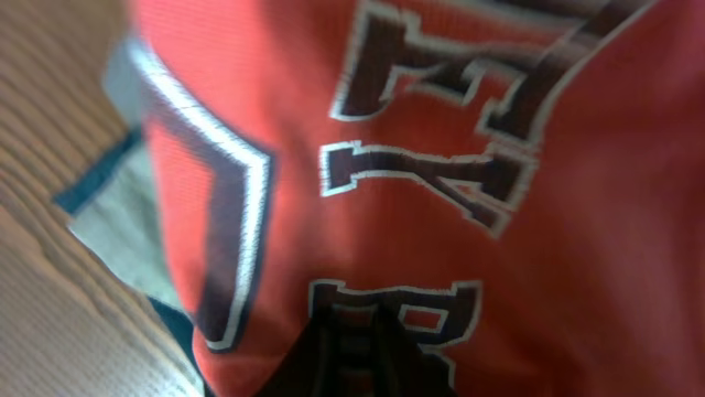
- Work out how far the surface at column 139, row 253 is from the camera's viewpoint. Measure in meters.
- 0.13 meters
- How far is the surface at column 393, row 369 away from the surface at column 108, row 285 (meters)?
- 0.18 meters
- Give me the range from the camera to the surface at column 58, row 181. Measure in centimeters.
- 19 centimeters
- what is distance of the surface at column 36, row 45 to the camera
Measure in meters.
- 0.20 meters
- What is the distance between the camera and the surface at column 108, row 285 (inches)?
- 7 inches
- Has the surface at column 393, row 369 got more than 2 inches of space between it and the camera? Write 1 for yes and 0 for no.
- 1
